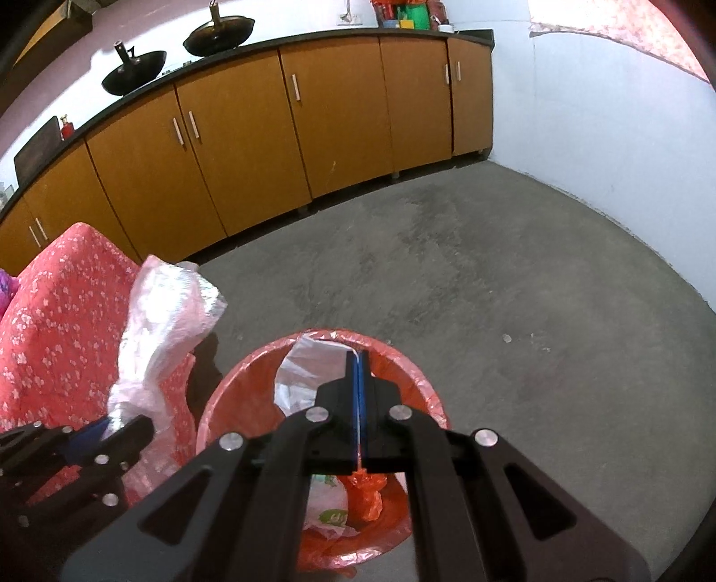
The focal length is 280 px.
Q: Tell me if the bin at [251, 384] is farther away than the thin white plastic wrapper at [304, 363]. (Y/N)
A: Y.
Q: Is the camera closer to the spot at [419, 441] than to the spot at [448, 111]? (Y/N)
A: Y.
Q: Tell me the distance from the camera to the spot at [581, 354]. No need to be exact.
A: Approximately 51 centimeters.
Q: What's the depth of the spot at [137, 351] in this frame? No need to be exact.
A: Roughly 12 centimeters.
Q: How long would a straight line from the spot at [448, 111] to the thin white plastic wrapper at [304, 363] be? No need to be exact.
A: It comes to 145 centimeters.
